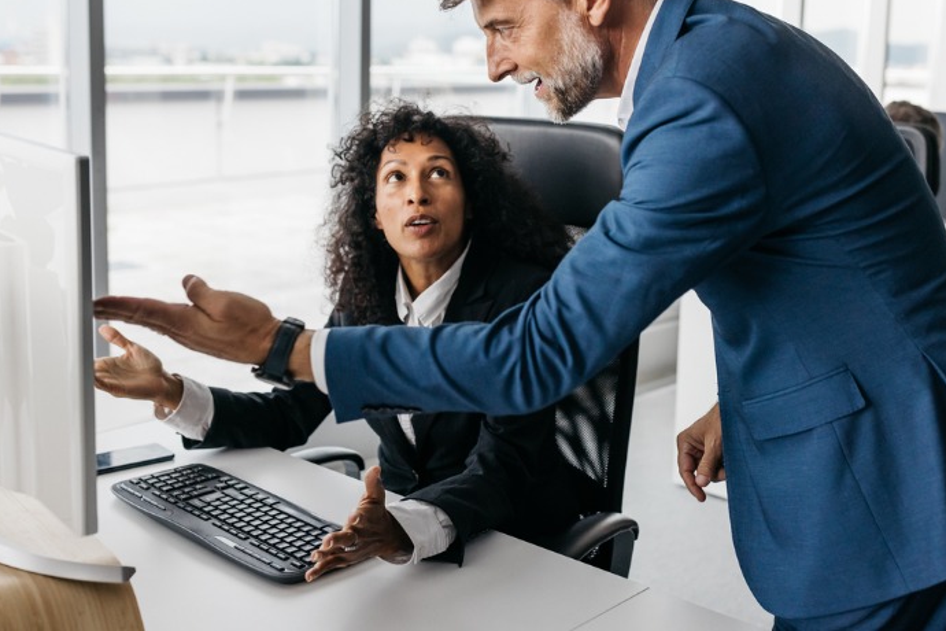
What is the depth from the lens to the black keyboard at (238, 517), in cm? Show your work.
Edges: (116, 483), (305, 580)
True size across the line of sight ≈ 29.4 cm
Apparent size = √((305 - 116)² + (580 - 483)²) = 212 px
Focal length ≈ 1070 px
Distance from the camera = focal length · true size / apparent size = 1070 · 29.4 / 212 = 148.4 cm
